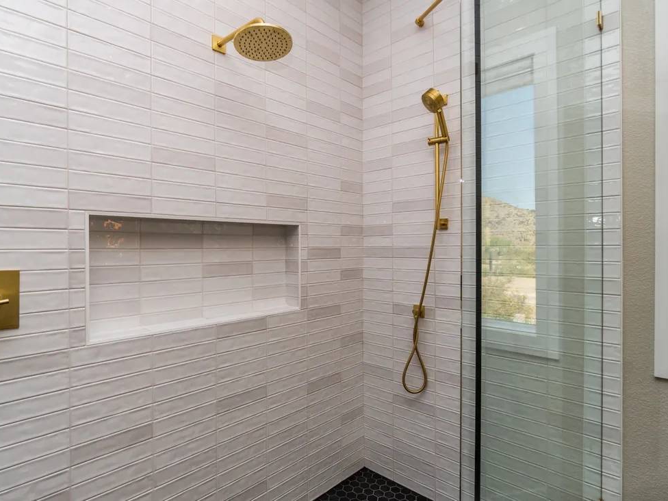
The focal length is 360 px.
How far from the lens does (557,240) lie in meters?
1.05

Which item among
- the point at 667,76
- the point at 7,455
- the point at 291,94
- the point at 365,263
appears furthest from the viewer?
the point at 365,263

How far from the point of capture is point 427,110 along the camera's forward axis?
1.74 m

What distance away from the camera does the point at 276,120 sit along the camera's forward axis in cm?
158

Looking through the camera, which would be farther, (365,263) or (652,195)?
(365,263)

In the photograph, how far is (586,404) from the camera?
3.86 feet

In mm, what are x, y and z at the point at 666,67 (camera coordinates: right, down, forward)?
(1073, -591, 1141)

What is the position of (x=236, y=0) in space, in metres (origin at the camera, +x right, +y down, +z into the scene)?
(-0.39, -1.00, 1.43)

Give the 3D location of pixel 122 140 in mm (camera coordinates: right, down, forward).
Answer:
(-669, -347, 1144)

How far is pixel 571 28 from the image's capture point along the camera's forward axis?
3.56 ft

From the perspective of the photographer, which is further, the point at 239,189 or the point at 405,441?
the point at 405,441

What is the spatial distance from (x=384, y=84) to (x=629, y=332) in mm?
1550

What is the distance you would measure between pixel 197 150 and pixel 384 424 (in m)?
1.62

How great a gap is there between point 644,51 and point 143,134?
1.69 metres

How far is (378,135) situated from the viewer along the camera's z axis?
1.94 m

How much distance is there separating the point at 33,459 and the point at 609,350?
1.81 meters

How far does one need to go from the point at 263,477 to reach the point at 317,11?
2.15m

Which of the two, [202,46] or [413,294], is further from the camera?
[413,294]

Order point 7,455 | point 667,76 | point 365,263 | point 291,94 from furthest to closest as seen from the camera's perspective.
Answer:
point 365,263 → point 291,94 → point 667,76 → point 7,455

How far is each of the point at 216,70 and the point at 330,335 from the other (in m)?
1.28

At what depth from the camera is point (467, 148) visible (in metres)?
0.97

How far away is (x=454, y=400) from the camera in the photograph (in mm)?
1675

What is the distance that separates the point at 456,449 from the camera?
1636mm
